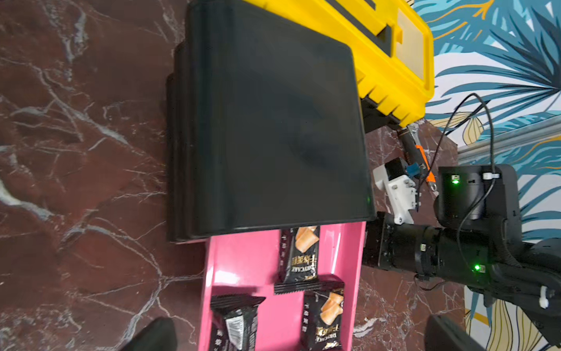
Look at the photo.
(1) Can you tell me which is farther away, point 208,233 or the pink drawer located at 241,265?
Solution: I think the pink drawer located at 241,265.
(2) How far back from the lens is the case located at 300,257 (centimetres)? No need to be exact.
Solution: That's 27 cm.
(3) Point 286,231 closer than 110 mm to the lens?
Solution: no
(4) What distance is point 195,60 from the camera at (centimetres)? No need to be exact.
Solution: Approximately 23 cm.
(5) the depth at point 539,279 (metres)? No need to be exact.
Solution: Roughly 0.20 m from the viewpoint.
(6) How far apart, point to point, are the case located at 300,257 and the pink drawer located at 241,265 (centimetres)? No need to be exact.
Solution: Roughly 6 cm in a straight line.
